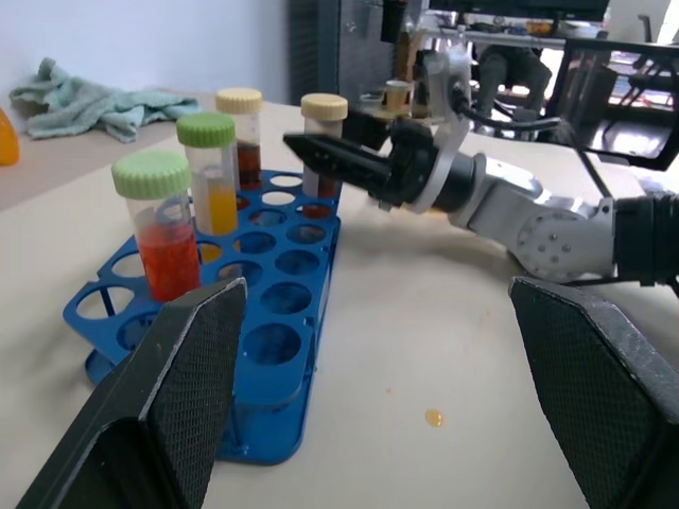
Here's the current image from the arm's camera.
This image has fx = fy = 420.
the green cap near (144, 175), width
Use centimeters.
about 3.3 centimeters
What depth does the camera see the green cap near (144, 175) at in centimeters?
about 18.4 centimeters
